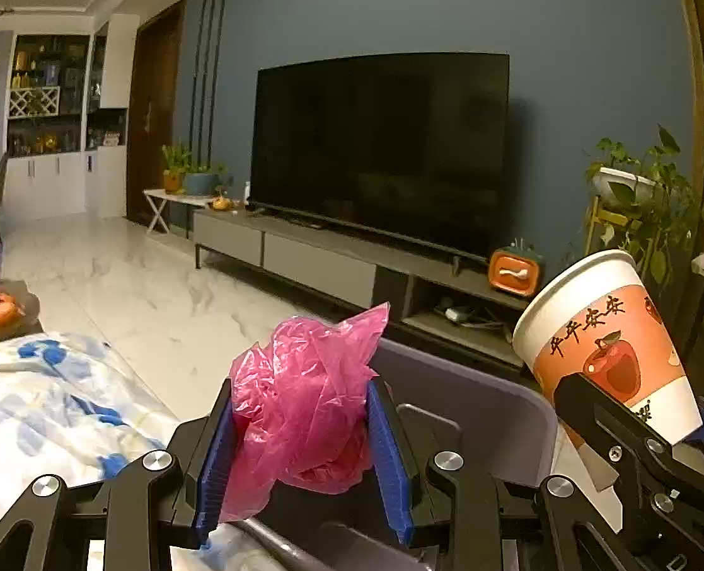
Let me know the depth of point (348,102). No need to be exact.
It's 1.7 meters away.
Let me know the depth of point (93,14). No need to be exact.
It's 3.0 meters away.
Let me know the depth of point (157,129). No need to be exact.
It's 3.2 meters away.
